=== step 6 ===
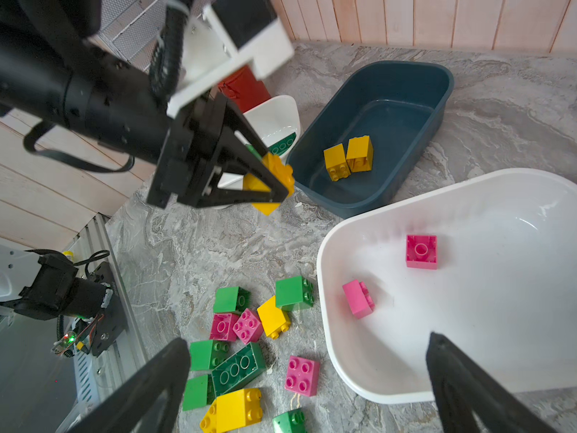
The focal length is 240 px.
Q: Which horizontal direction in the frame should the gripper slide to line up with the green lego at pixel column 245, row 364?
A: left
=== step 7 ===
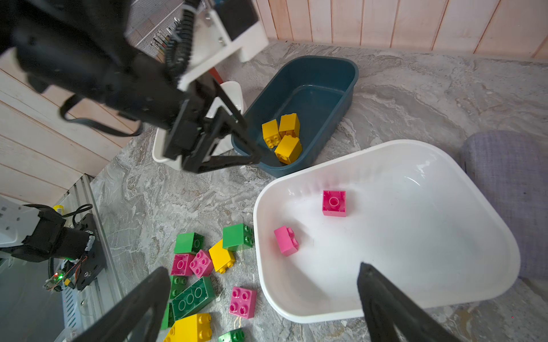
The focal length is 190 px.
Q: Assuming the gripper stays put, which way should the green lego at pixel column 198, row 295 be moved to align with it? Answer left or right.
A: right
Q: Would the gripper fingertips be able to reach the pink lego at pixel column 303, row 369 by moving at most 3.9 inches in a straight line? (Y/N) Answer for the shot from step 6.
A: N
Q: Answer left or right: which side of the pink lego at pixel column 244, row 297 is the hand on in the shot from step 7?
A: right
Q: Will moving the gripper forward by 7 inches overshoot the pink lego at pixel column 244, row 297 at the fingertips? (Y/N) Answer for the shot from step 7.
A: Y
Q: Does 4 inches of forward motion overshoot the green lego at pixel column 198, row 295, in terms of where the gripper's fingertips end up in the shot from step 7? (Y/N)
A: N
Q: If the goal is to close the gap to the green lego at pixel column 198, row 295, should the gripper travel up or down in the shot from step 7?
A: down
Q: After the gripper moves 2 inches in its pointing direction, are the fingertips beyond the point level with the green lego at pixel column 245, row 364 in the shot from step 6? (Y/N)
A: N
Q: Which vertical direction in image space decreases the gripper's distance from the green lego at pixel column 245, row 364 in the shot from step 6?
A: down
